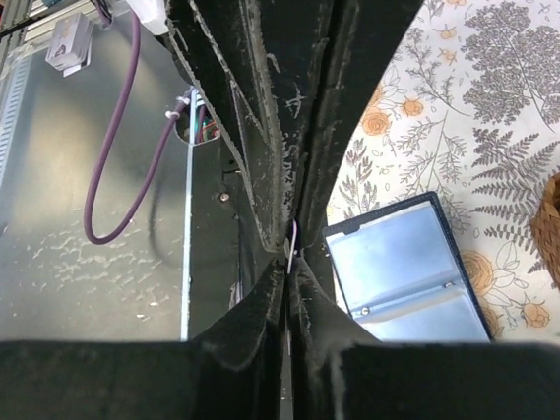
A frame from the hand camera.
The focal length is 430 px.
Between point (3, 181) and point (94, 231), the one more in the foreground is point (94, 231).
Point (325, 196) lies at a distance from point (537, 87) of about 0.358 meters.
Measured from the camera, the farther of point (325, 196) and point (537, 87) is point (537, 87).
